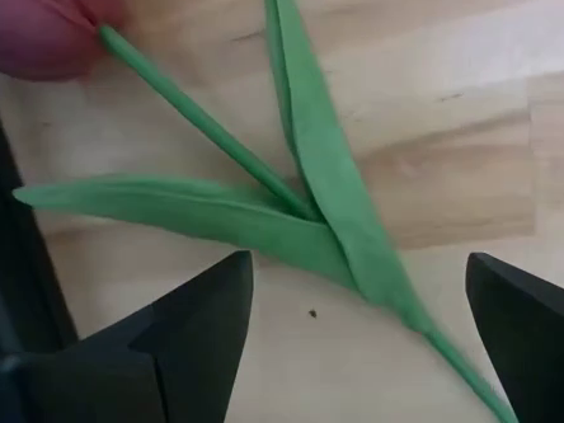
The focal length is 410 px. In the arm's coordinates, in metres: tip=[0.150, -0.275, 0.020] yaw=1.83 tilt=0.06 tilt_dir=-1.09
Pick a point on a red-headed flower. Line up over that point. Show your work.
Red-headed flower: at (28, 23)
Where the gripper would land: (361, 267)
Gap right in the picture ≈ -0.072 m
Gap up in the picture ≈ 0.061 m
Picture right, in the arm's axes = (cos(yaw), sin(yaw)) = (cos(1.83), sin(1.83)) = (-0.256, 0.967)
Picture up, in the arm's axes = (-sin(yaw), cos(yaw)) = (-0.967, -0.256)
Move = gap right × picture right + gap up × picture up = -0.072 × (-0.256, 0.967) + 0.061 × (-0.967, -0.256) = (-0.041, -0.085) m
Target = tip + move = (0.150, -0.275) + (-0.041, -0.085) = (0.109, -0.360) m
Length of the move = √((-0.041)² + (-0.085)²) = 0.094 m
Lined up already (within 0.02 m)? 0.094 ≥ 0.02, so no
